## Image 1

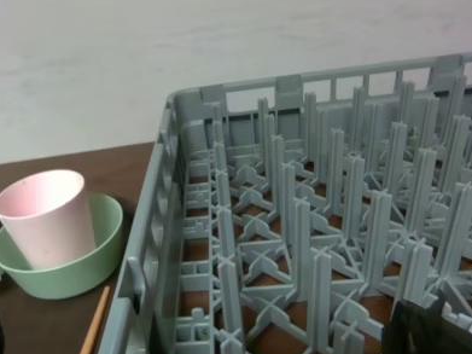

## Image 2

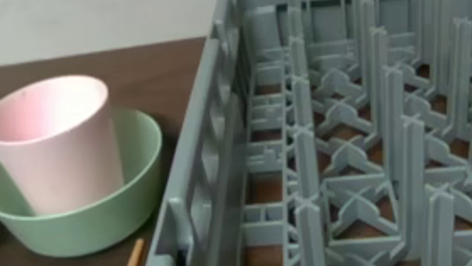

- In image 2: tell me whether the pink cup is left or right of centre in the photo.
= left
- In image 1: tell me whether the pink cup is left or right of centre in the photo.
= left
